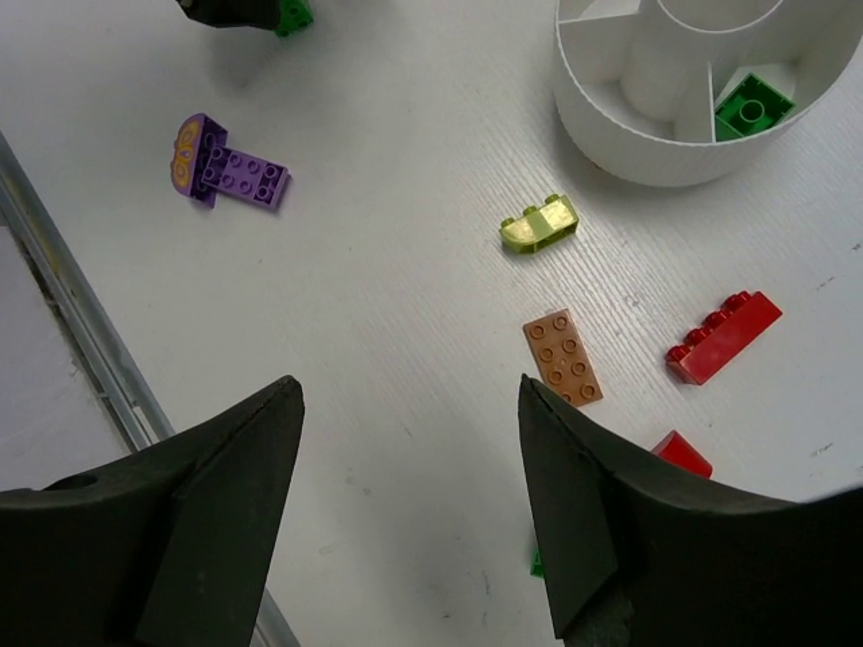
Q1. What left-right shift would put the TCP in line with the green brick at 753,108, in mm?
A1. For the green brick at 753,108: 191 millimetres right.

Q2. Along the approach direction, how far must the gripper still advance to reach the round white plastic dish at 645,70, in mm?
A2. Roughly 218 millimetres.

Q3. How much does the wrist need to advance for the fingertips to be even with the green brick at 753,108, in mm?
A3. Around 212 millimetres to go.

